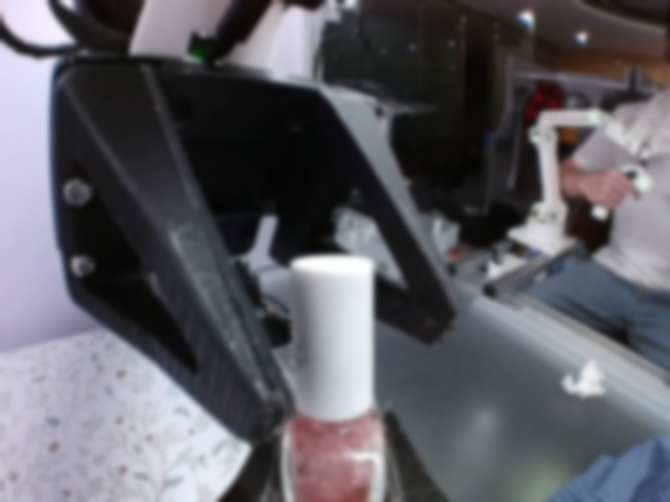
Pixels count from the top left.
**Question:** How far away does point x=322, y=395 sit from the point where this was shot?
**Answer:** Its depth is about 62 mm.

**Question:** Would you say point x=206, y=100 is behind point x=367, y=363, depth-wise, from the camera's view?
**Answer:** yes

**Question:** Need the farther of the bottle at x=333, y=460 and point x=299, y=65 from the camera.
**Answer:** Point x=299, y=65 is the more distant one.

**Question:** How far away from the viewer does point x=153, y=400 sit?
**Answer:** Around 419 mm.

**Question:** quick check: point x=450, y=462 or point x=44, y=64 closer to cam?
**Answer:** Point x=450, y=462.

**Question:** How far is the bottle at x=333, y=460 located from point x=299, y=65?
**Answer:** 713 mm

